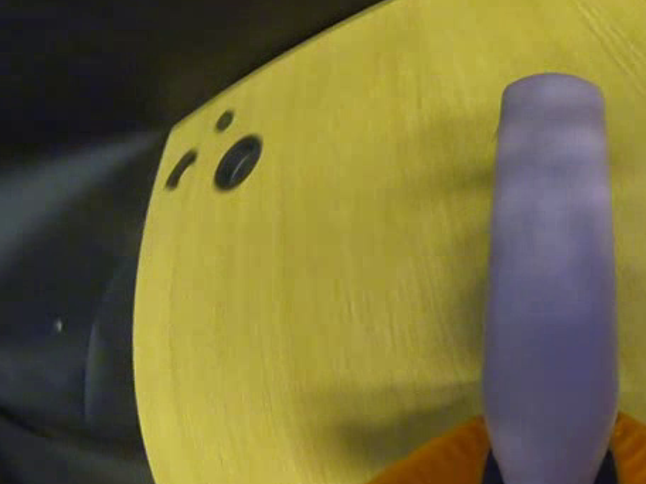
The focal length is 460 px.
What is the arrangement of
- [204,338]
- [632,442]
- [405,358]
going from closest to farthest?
[632,442] → [405,358] → [204,338]

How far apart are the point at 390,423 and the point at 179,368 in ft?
0.659

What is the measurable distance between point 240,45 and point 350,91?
13.8 cm

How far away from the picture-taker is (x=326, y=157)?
30.9 centimetres

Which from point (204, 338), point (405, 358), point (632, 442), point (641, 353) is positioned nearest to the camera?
point (632, 442)

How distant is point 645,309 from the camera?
0.146m

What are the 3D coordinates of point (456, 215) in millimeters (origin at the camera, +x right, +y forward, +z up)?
(68, 223, 15)

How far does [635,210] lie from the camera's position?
0.528 ft

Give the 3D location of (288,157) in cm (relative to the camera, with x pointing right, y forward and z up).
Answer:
(-2.9, 33.8, 6.9)

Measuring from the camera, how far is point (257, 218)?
0.331 metres

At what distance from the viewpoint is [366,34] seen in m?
0.356

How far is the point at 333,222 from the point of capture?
0.910 ft

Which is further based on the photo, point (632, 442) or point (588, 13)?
point (588, 13)

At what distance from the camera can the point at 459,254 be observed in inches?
8.42

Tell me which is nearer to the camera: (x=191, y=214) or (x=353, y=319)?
(x=353, y=319)

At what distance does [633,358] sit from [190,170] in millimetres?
411

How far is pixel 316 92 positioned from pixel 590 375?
0.326 meters

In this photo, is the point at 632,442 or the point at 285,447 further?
the point at 285,447

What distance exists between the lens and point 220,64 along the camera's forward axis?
0.401 m

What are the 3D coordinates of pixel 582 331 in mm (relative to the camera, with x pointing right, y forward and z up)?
(59, 92, -26)

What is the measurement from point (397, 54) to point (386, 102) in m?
0.056

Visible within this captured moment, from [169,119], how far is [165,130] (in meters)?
0.021

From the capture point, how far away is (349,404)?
0.742 ft
